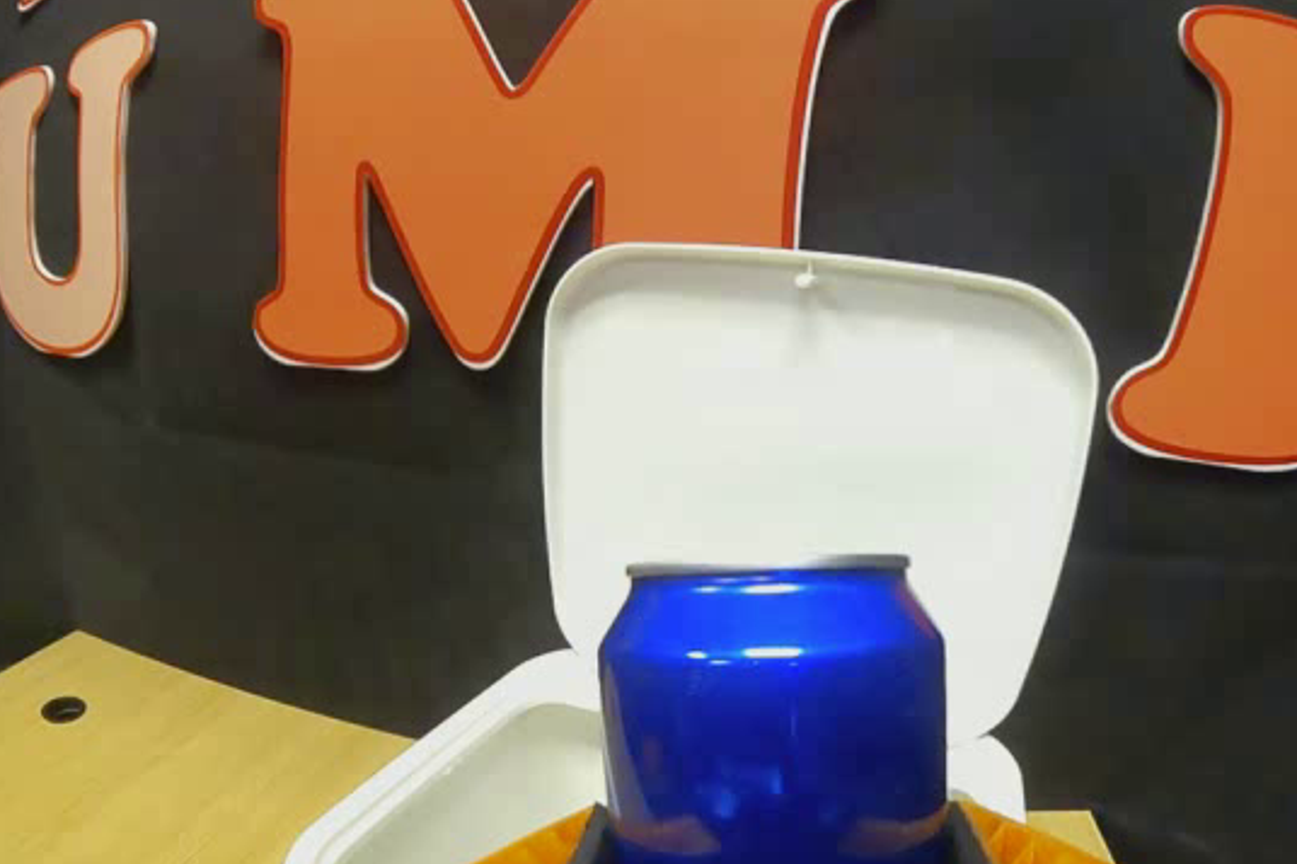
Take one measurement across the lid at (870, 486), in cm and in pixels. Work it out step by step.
Actual size ≈ 18.7 cm
Edges: (545, 417), (1068, 529)
Size in pixels = √((1068 - 545)² + (529 - 417)²) = 535 px
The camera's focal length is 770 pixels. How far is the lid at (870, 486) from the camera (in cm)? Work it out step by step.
Distance = focal length × actual size / size in pixels = 770 × 18.7 / 535 = 26.9 cm
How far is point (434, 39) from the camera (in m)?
0.30
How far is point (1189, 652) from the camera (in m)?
0.46
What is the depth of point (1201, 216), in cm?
32.4
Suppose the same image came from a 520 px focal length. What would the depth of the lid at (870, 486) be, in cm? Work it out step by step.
Distance = focal length × actual size / size in pixels = 520 × 18.7 / 535 = 18.2 cm
